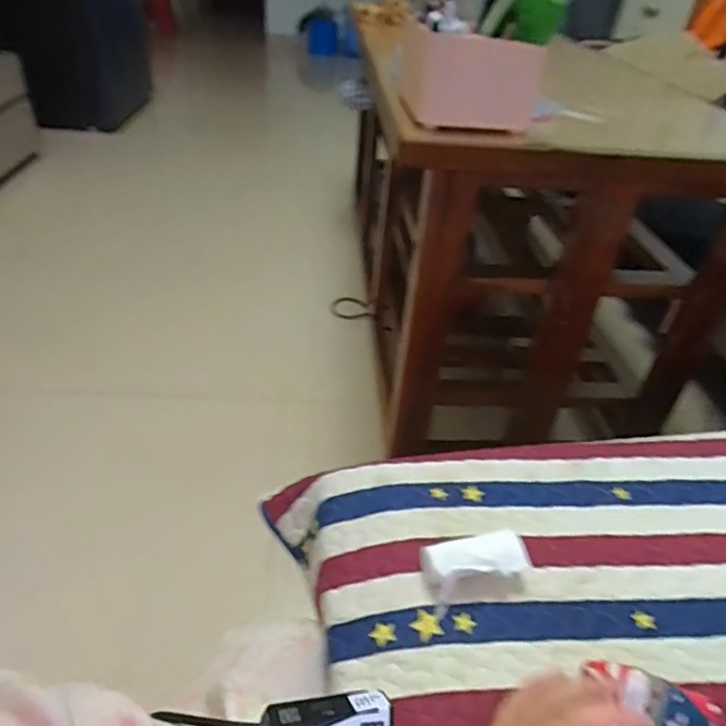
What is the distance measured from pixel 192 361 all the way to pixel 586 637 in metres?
1.161

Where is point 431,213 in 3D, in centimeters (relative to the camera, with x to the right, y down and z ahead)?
(10.3, -22.4, 87.2)

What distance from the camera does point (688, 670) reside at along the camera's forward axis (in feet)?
1.595

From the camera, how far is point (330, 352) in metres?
1.621

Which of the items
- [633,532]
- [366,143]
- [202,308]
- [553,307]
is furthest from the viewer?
[366,143]

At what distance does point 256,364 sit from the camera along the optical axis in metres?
1.479

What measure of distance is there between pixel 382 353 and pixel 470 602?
3.318 ft

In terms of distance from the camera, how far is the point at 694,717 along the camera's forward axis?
393mm

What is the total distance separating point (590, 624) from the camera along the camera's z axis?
1.694 feet

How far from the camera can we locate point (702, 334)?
104.1 cm

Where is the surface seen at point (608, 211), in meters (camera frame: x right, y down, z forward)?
(0.375, -0.231, 0.889)

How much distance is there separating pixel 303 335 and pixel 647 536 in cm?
109.1

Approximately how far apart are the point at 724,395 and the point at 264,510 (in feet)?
3.837

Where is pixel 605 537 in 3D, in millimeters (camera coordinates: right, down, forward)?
(246, 178, 590)

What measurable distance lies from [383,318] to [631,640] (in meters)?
1.124

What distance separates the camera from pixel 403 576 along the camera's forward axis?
55.1 cm

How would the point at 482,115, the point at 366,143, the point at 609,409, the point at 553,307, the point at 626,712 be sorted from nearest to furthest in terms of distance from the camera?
the point at 626,712 → the point at 482,115 → the point at 553,307 → the point at 609,409 → the point at 366,143

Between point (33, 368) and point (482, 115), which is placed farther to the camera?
point (33, 368)

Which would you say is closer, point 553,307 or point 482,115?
point 482,115

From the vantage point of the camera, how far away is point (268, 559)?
94.6cm

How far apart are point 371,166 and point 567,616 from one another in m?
1.546

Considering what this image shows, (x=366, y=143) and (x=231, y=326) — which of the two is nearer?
(x=231, y=326)

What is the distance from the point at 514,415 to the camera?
3.690ft
